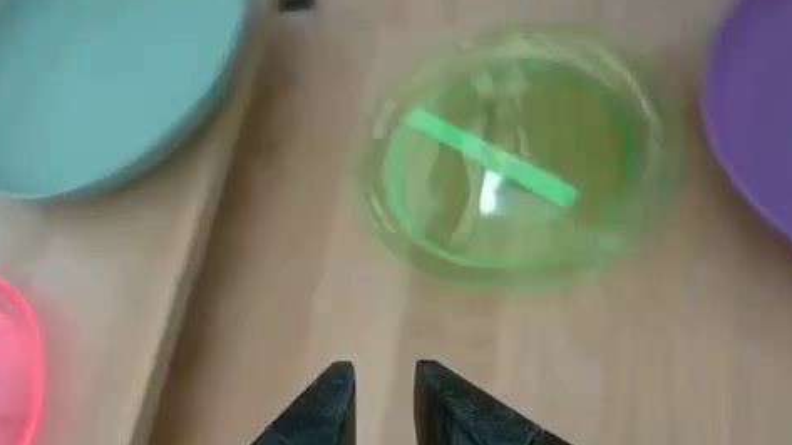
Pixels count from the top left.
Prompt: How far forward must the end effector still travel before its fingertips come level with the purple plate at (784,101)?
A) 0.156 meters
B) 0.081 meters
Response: A

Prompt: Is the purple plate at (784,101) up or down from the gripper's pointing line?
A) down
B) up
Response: B

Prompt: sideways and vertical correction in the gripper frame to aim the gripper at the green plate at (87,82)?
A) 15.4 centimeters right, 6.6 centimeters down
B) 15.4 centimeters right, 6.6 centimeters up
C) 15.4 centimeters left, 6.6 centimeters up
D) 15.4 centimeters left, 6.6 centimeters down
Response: C

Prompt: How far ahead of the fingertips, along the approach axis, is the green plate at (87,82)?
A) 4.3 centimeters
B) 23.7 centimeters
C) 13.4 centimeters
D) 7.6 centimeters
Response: B

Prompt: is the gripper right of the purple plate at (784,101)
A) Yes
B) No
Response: B

